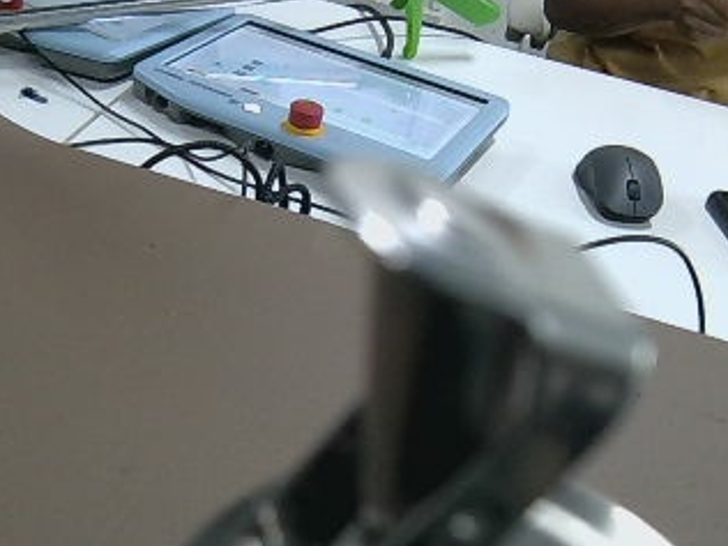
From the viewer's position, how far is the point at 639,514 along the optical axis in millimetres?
469

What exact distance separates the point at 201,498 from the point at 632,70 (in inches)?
53.13

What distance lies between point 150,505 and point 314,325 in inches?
6.07

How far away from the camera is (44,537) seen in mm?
384

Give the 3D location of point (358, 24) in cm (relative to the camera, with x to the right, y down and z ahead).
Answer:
(-0.7, -27.1, 118.2)

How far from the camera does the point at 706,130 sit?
116.6 cm

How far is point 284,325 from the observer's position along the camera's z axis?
53.1cm

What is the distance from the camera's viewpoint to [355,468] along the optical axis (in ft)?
0.678

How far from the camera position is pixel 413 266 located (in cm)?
16.9

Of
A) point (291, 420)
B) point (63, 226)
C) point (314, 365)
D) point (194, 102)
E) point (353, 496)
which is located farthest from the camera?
point (194, 102)

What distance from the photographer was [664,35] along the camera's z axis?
158.3 cm

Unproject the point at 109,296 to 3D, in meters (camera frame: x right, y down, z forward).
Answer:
(-0.126, 0.011, 0.522)

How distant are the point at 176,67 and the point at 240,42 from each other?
101 millimetres

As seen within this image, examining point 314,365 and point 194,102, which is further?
point 194,102

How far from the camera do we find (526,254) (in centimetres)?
18.4

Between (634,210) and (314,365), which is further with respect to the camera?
(634,210)

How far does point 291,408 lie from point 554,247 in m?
0.300

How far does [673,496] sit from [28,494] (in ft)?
0.924

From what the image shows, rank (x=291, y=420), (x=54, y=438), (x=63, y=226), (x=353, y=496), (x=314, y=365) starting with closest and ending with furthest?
(x=353, y=496) → (x=54, y=438) → (x=291, y=420) → (x=314, y=365) → (x=63, y=226)

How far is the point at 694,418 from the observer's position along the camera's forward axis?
539mm

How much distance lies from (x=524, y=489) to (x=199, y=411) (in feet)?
1.022

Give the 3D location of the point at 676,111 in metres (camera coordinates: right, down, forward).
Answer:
(0.338, -0.174, 1.196)

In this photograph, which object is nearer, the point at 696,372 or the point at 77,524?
the point at 77,524
